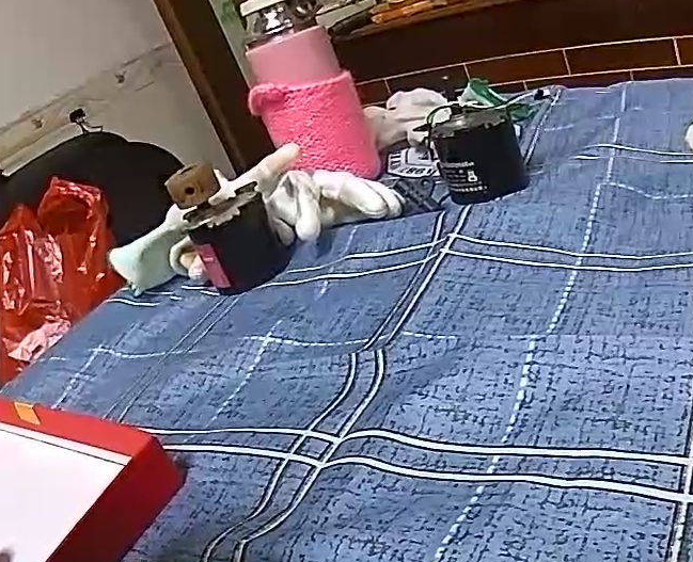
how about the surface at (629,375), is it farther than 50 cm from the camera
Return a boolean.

false

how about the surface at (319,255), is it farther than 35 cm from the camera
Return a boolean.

true

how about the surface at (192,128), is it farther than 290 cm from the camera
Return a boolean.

false

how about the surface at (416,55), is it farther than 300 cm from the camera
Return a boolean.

false

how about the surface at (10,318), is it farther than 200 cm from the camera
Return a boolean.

false

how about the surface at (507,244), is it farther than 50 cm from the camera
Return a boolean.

false

